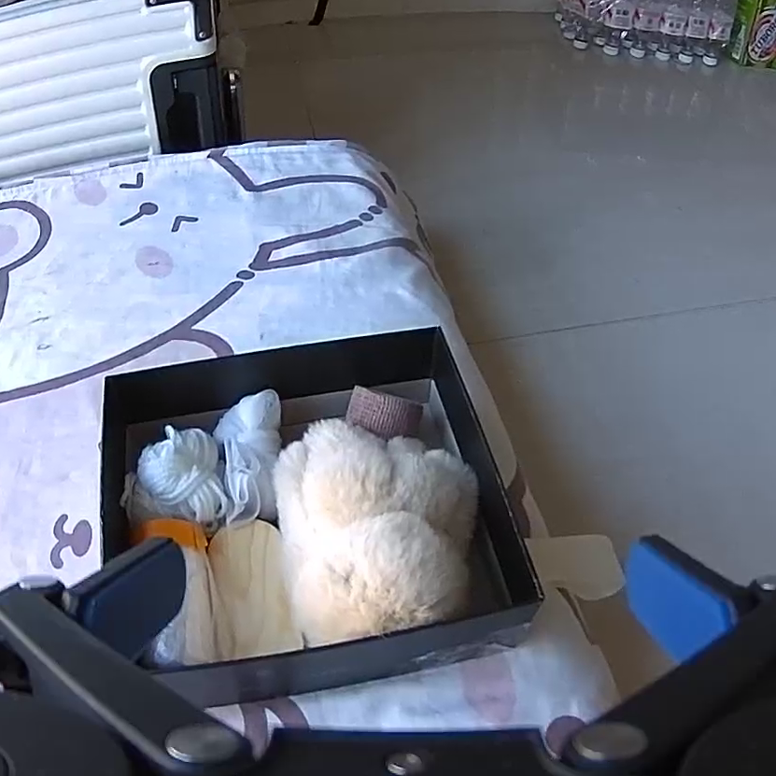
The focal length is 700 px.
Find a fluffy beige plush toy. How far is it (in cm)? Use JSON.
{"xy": [374, 517], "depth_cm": 28.2}
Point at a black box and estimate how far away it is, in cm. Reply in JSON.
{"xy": [312, 378], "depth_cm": 37.5}
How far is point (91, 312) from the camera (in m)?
0.458
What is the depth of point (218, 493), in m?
0.319
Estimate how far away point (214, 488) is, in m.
0.319
